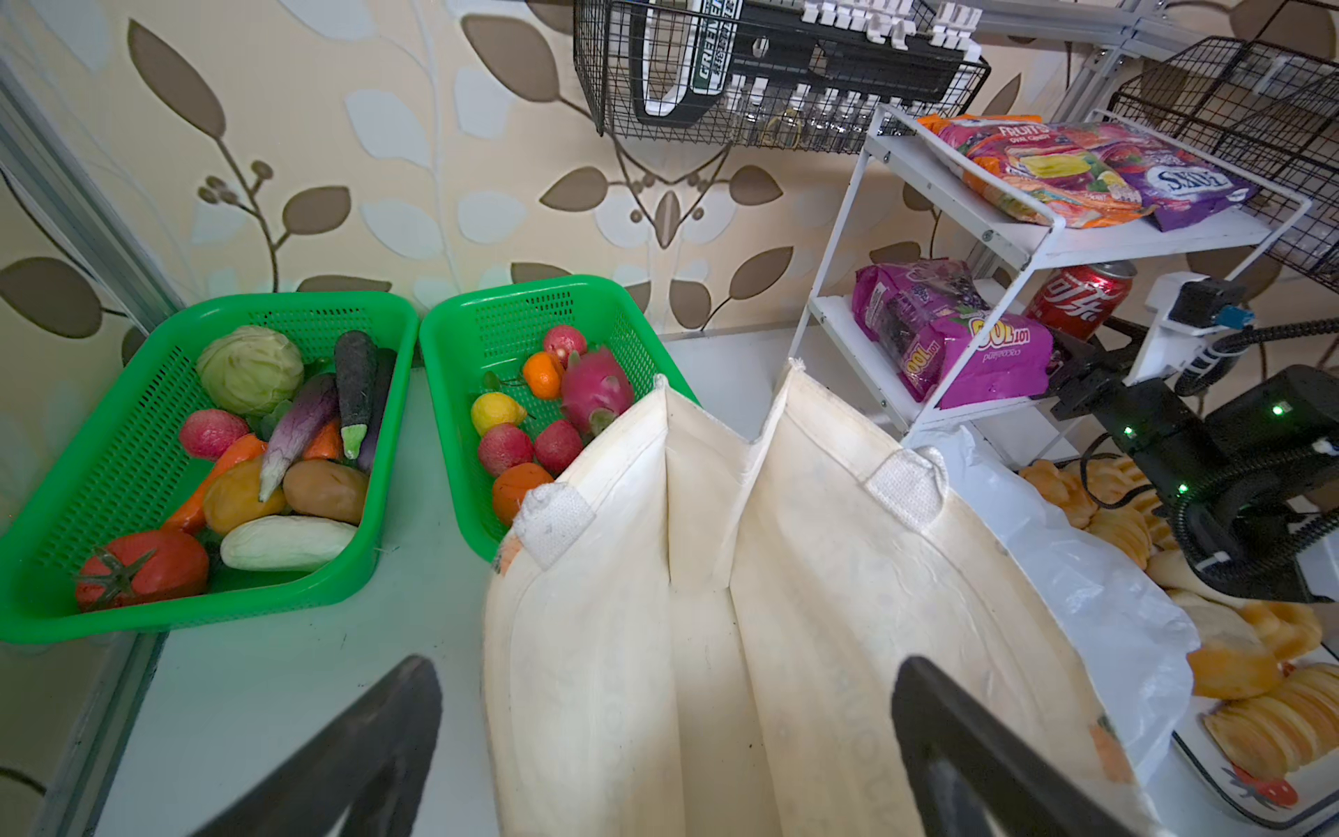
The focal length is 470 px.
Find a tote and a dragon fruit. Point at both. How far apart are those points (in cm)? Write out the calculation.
Tote: at (722, 585), depth ≈ 48.5 cm
Dragon fruit: at (597, 390), depth ≈ 53.4 cm
Offset across the image ≈ 23.6 cm
Depth offset = 53.4 - 48.5 = 4.9 cm
Straight-line distance = √(offset across the image² + depth offset²) = √(23.6² + 4.9²) = 24.1 cm
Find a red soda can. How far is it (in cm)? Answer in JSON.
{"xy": [1081, 294], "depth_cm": 45.3}
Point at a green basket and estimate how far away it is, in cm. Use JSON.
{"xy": [123, 478], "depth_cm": 43.5}
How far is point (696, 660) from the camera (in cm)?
44.9
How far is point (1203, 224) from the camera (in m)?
0.387
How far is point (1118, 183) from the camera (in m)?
0.359
